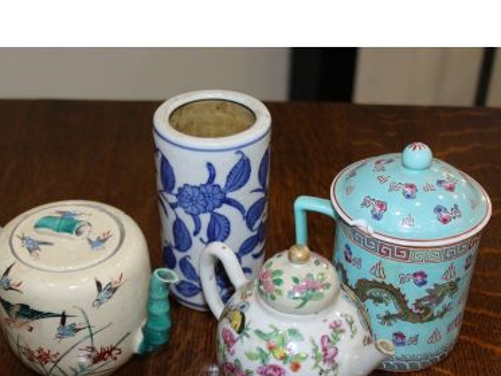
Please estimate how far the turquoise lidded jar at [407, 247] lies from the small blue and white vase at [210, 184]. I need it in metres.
0.132

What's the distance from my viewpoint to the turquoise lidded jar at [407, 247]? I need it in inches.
29.4

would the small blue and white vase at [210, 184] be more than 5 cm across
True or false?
true

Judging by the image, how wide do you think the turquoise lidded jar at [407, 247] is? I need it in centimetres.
11.3

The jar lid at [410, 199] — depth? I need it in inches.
29.6

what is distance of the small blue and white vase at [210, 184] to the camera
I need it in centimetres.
78.9

